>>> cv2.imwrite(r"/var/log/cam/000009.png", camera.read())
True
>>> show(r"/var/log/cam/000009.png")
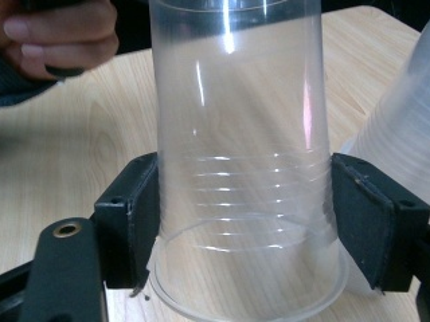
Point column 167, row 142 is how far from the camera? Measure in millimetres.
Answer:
That's 99 mm.
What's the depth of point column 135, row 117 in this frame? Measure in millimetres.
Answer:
It's roughly 330 mm from the lens.
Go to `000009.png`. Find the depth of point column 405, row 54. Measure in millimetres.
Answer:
Roughly 403 mm.
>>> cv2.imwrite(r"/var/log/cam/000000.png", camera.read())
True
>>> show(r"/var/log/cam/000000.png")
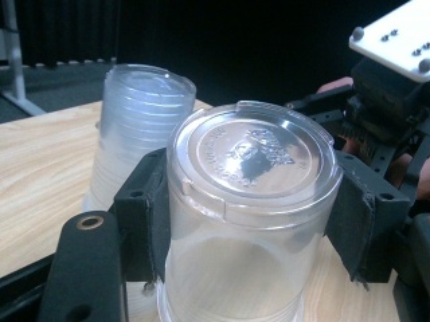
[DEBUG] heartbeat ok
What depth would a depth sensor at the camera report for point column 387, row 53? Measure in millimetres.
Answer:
About 164 mm.
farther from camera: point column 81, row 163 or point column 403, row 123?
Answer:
The more distant is point column 81, row 163.
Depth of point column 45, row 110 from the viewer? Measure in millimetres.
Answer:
It's about 1643 mm away.
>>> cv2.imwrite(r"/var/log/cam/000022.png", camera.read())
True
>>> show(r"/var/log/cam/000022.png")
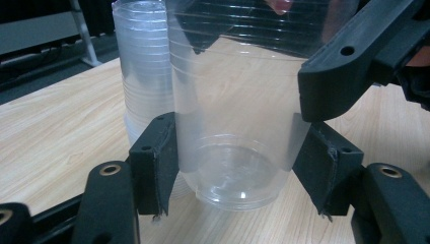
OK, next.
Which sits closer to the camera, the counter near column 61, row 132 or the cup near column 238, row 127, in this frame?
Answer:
Pretty sure it's the cup.
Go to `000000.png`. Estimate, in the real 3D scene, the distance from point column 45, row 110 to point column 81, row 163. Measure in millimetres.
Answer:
My estimate is 1506 mm.
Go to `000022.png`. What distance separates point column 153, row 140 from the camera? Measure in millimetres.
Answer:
Maybe 81 mm.
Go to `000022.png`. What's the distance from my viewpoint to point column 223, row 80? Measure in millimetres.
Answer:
I'd estimate 74 mm.
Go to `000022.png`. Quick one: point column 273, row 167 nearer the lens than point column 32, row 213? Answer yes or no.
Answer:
yes
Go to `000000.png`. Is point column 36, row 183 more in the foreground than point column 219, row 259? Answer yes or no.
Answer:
no
